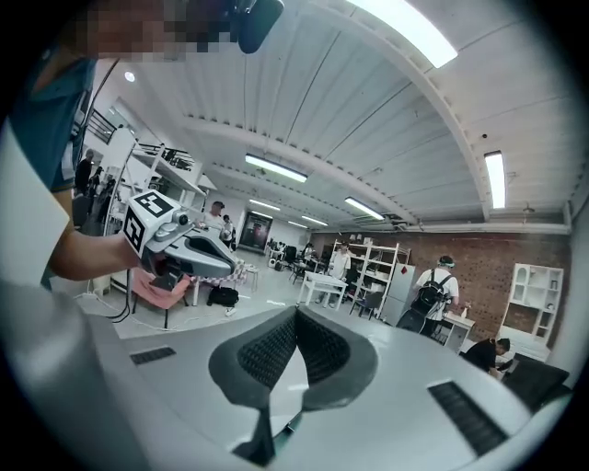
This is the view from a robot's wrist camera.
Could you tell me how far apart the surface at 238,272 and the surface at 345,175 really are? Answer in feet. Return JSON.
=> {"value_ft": 11.2}
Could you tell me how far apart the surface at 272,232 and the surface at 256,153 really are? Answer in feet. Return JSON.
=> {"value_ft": 13.0}
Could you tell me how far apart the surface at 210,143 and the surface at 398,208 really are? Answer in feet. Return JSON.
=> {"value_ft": 19.2}
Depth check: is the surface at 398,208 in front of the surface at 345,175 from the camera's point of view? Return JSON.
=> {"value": false}
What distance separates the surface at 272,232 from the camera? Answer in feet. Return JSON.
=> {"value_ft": 22.0}
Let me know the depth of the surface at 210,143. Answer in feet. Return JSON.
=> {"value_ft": 10.1}
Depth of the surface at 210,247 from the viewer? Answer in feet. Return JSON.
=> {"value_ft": 0.7}
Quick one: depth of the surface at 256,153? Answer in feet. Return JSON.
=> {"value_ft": 10.7}
